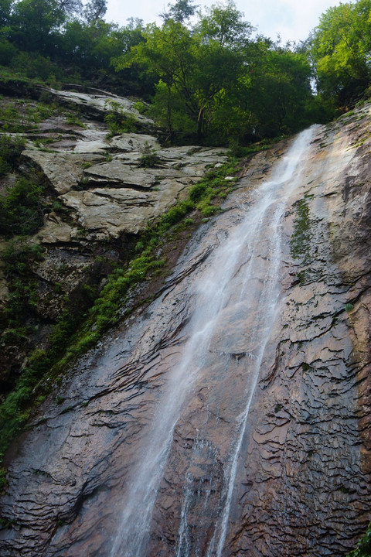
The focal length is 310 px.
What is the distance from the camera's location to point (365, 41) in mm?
20203

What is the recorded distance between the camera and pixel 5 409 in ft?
24.5

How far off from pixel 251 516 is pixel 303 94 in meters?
26.6

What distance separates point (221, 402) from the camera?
6.19m

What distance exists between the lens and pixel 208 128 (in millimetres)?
22234

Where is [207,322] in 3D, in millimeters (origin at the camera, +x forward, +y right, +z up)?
(7855, 559, -1127)

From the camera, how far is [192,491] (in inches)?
208

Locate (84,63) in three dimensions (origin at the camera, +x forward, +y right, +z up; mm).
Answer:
(34125, -11115, 23720)

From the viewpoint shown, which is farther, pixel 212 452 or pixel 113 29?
pixel 113 29

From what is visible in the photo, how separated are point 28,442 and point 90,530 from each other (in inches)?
97.1

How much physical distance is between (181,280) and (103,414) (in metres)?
4.40

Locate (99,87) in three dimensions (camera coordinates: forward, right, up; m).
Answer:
(30.94, -8.61, 19.11)

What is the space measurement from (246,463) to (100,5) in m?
56.7

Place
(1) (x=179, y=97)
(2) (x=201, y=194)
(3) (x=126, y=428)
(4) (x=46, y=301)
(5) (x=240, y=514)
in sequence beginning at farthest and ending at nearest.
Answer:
(1) (x=179, y=97) > (2) (x=201, y=194) > (4) (x=46, y=301) > (3) (x=126, y=428) > (5) (x=240, y=514)

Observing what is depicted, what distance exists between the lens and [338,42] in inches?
901

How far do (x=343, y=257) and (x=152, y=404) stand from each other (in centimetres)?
555

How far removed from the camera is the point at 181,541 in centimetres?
485

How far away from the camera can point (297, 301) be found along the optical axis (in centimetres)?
715

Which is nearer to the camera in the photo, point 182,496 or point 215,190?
point 182,496

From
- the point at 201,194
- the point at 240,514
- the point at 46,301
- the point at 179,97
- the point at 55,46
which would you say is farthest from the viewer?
the point at 55,46

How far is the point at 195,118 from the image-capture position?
885 inches

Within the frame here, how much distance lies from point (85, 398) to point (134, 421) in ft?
5.00

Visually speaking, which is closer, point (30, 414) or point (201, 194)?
point (30, 414)
